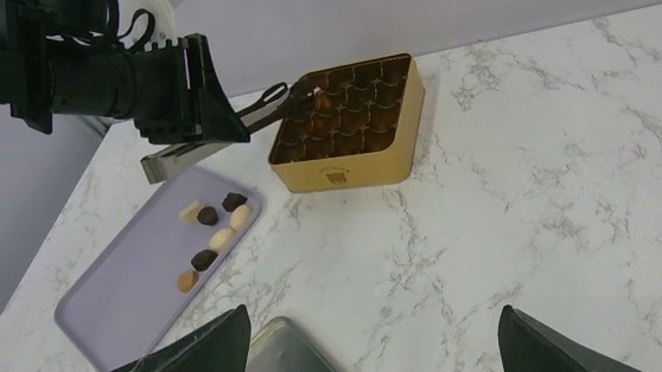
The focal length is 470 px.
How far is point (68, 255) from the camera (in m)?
0.76
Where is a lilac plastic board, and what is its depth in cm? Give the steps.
Pixel: (125, 302)
Endpoints: (82, 352), (230, 182)
Size in the image = sqrt((230 - 82)^2 + (352 - 182)^2) = 225 px
Actual size: about 30.9 cm
Depth = focal length * actual size / size in the image = 470 * 30.9 / 225 = 64.5 cm
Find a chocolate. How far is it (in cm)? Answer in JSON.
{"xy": [204, 260], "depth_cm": 61.4}
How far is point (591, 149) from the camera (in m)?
0.51
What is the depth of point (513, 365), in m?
0.13
